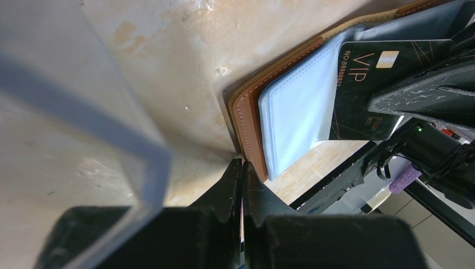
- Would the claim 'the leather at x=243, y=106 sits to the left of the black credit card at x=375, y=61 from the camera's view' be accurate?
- Yes
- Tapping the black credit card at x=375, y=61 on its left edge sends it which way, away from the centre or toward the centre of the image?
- Away from the centre
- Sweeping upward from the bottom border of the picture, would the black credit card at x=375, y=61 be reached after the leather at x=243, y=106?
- Yes
